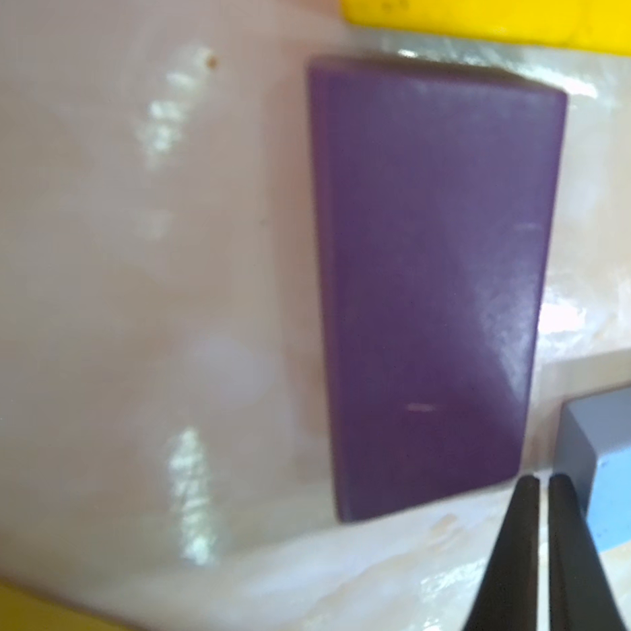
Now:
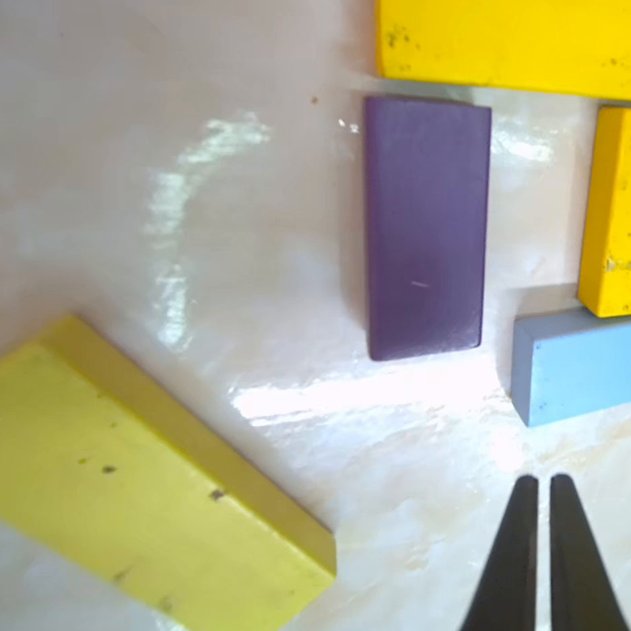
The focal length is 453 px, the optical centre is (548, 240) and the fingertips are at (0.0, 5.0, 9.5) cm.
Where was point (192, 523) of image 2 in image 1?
out of view
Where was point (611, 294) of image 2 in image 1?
out of view
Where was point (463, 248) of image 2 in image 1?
[501, 344]
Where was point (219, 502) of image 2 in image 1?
out of view
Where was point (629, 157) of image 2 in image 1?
out of view
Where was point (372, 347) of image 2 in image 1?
[341, 506]
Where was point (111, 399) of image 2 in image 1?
out of view
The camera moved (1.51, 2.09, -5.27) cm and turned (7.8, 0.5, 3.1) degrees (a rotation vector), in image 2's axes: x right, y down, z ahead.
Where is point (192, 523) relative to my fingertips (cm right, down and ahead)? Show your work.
Same point in image 1: out of view, so can't triangulate
Depth by eye ≈ 10.7 cm
Right of the camera ≈ -8.4 cm
Down from the camera ≈ 6.3 cm
Offset = (right, down, depth) − fingertips = (-8.4, 6.3, 10.7) − (0.0, 5.0, 9.5) = (-8.4, 1.3, 1.2) cm
Between the fingers? no
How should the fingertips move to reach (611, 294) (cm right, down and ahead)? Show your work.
Same point in image 1: out of view, so can't triangulate
Depth by eye ≈ 13.9 cm
Right of the camera = (x − centre x) × depth ÷ focal length = (611 − 548) × 13.9 ÷ 453 = 1.9 cm
Down from the camera = (y − centre y) × depth ÷ focal length = (294 − 240) × 13.9 ÷ 453 = 1.7 cm
Offset = (right, down, depth) − fingertips = (1.9, 1.7, 13.9) − (0.0, 5.0, 9.5) = (1.9, -3.3, 4.4) cm
Between the fingers? no
